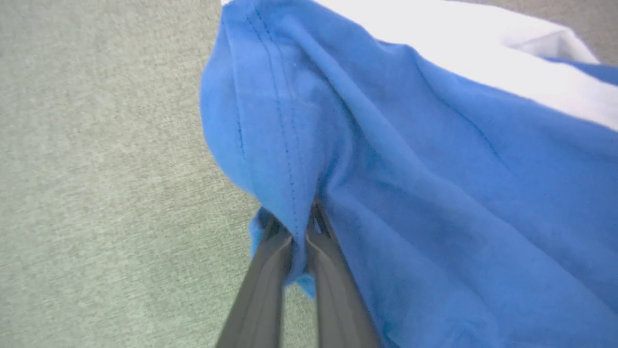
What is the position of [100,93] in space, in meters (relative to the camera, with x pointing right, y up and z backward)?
(-0.114, 0.042, -0.127)

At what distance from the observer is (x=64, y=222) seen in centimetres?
11.7

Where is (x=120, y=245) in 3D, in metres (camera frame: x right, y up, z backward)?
(-0.092, -0.039, -0.116)

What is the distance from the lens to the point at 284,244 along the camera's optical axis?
7.6 centimetres

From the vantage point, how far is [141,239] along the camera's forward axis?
116 millimetres

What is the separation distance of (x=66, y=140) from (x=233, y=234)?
106mm

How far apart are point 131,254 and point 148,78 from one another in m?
0.093

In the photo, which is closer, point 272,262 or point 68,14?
point 272,262

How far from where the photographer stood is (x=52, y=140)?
12.3 centimetres

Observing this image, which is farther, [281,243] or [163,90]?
[163,90]

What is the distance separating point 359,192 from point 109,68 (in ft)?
0.500

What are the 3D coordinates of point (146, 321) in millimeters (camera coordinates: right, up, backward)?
(-78, -74, -112)

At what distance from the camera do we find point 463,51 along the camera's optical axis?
0.127 m

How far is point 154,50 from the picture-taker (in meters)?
0.130

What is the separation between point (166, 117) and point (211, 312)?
0.333 feet

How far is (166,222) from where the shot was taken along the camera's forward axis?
11.7cm

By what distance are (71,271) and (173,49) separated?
0.128 m

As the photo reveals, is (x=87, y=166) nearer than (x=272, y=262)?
No

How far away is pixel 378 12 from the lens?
0.132 metres

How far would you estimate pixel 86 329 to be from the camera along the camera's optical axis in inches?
4.36

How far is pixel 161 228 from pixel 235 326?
0.086 m
